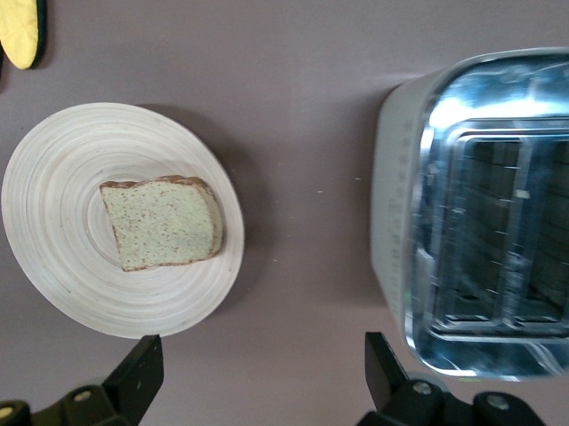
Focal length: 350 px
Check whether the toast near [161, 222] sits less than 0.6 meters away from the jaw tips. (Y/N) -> Y
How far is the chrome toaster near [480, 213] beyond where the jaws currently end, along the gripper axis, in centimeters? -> 12 centimeters
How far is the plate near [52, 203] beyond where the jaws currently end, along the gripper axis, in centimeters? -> 28 centimeters
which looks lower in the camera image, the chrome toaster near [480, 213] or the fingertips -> the fingertips
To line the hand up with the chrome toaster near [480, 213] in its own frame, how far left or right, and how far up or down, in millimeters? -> right by 168 millimeters and up by 47 millimeters
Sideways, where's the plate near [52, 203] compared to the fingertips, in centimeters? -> left by 28 centimeters
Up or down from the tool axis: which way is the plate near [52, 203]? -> up
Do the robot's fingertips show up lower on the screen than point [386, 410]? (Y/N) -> N
